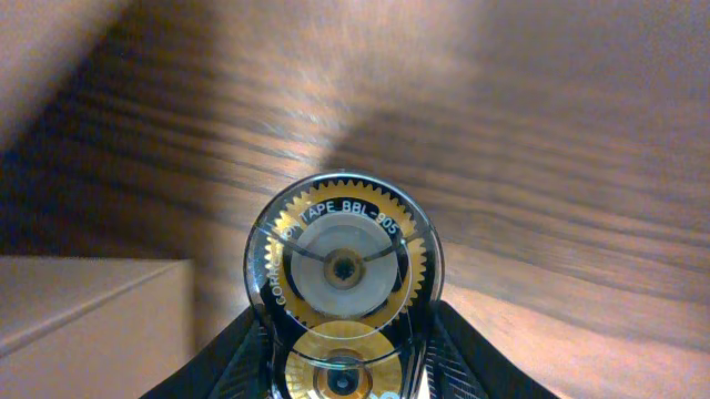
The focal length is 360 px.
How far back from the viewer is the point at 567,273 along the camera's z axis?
4.94 inches

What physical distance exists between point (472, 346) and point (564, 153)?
84 millimetres

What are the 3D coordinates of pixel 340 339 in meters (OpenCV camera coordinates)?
(-0.003, 0.033, 0.083)

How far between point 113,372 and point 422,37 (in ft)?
0.522

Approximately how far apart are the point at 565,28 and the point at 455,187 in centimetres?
6.5

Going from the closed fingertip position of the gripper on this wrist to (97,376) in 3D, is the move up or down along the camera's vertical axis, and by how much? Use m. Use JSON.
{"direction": "down", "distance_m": 0.027}

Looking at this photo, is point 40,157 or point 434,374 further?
point 40,157

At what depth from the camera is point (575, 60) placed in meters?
0.120

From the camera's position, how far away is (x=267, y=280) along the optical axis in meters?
0.085

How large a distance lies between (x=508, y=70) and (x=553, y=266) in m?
0.070

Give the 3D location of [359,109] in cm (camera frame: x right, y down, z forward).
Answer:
(0.3, -3.1, 12.4)

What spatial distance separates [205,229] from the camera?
12.8 cm

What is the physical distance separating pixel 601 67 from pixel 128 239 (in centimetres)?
17.6

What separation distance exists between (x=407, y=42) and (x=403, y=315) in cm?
8.9

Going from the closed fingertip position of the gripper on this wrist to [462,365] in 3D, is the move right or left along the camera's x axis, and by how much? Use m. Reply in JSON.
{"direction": "right", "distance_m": 0.022}

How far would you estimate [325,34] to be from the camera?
0.122 metres

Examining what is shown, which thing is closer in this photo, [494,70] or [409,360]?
[409,360]

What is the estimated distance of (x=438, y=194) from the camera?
0.125 metres

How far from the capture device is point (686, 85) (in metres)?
0.120

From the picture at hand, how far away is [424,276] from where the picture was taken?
3.39 inches

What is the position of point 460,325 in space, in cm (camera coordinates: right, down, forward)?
(2.4, 2.8, 8.0)

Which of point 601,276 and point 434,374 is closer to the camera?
point 434,374

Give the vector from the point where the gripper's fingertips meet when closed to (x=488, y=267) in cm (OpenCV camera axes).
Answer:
(4.8, -1.0, 3.2)

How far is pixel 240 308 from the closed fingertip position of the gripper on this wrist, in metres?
0.054

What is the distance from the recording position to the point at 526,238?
125 mm
